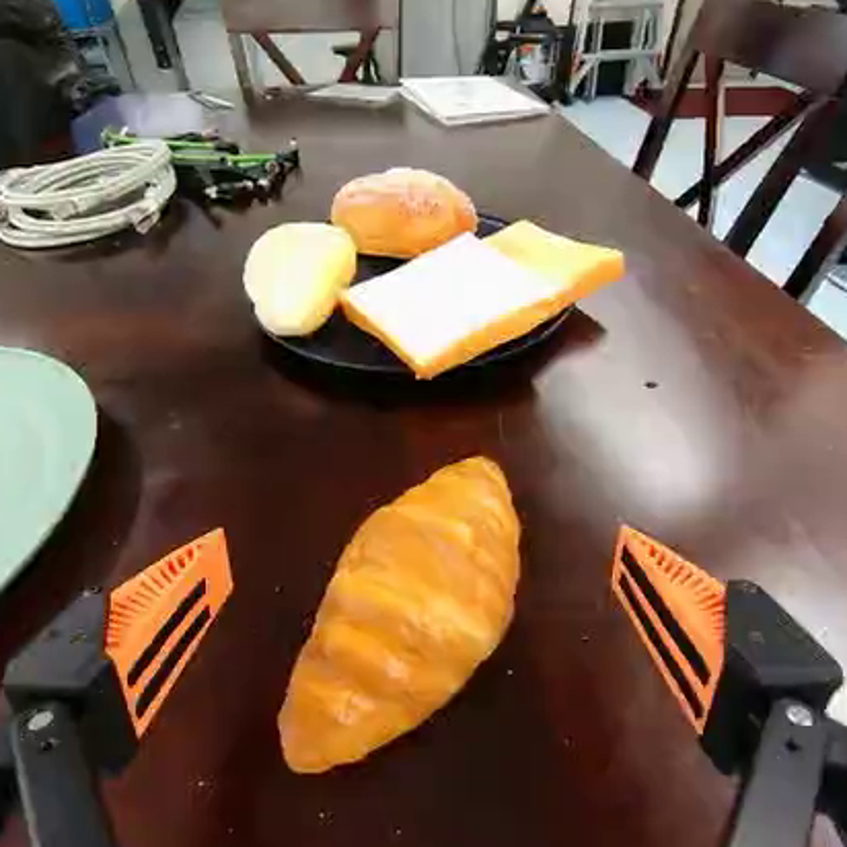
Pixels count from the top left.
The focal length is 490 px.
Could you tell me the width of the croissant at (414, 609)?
I'd put it at 0.061 m.
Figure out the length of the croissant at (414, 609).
It's 0.130 m long.
